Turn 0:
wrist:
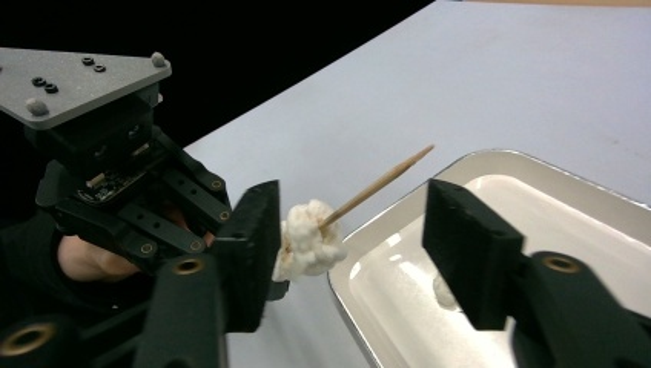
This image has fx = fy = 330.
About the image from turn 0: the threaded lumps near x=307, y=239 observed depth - 4.7 inches
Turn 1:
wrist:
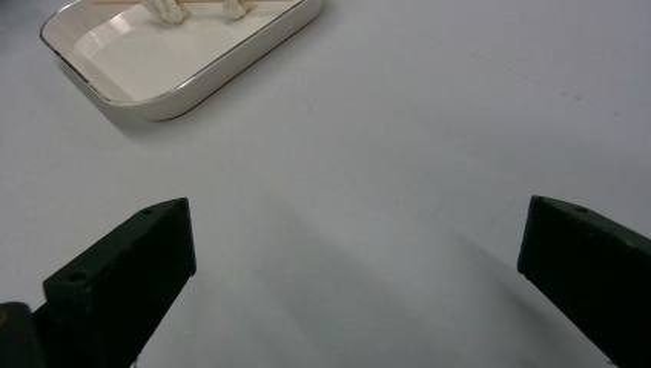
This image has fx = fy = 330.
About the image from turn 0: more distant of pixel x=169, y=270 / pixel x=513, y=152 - pixel x=513, y=152
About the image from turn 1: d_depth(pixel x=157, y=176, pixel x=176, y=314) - 1.5 inches
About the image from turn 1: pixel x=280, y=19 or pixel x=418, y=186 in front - pixel x=418, y=186
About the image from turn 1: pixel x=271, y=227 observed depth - 5.1 inches
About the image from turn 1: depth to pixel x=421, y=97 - 6.2 inches
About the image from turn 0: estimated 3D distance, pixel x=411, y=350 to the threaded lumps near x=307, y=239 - 3.8 inches
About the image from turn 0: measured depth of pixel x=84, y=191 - 6.4 inches
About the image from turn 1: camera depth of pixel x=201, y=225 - 5.3 inches
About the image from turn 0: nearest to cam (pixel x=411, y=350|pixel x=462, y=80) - pixel x=411, y=350
